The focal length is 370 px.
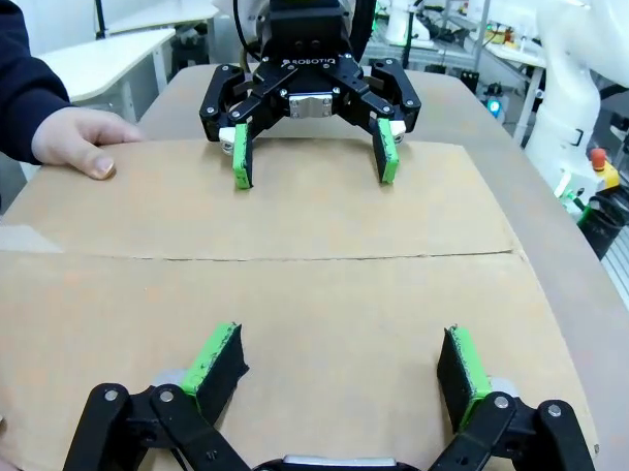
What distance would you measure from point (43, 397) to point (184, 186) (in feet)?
0.51

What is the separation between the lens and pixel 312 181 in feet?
0.77

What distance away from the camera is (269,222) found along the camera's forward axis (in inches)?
8.14

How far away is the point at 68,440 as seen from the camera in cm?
10.4

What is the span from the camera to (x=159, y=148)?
10.45 inches

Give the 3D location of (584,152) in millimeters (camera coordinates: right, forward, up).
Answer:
(491, 547, 154)

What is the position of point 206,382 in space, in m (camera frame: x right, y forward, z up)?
(-0.033, 0.105, -0.045)

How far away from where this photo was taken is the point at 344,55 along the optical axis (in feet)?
0.86

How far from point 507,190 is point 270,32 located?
0.34 metres

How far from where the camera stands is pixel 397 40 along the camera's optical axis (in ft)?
4.68

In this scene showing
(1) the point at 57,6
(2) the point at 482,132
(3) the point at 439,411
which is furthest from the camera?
(1) the point at 57,6

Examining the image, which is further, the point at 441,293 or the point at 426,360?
the point at 441,293

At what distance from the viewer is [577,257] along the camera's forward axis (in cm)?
34.6

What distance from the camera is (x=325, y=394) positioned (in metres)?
0.13

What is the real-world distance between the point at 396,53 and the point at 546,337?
1.52m

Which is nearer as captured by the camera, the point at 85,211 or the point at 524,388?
the point at 524,388

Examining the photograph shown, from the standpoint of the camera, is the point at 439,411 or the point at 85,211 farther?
the point at 85,211

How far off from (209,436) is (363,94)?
226 mm

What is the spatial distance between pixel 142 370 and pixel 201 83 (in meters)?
0.63

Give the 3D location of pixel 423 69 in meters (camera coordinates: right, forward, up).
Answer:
(0.472, 1.464, 0.716)

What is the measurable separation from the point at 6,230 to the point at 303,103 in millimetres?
230

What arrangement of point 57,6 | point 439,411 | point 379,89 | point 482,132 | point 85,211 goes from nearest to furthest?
point 439,411
point 85,211
point 379,89
point 482,132
point 57,6

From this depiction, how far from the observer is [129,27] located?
133.6 centimetres
